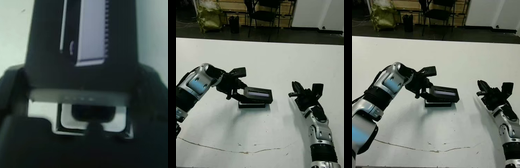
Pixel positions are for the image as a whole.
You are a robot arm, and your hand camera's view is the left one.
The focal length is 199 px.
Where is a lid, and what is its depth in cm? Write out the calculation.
Pixel: (83, 2)
Edge pixels: (33, 11), (135, 15)
Apparent size = √((135 − 33)² + (15 − 11)²) = 102 px
True size ≈ 5.2 cm
Depth = focal length × true size ÷ apparent size = 199 × 5.2 ÷ 102 = 10.1 cm
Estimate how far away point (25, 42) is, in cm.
16.5
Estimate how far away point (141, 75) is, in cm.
9.3
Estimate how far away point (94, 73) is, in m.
0.093
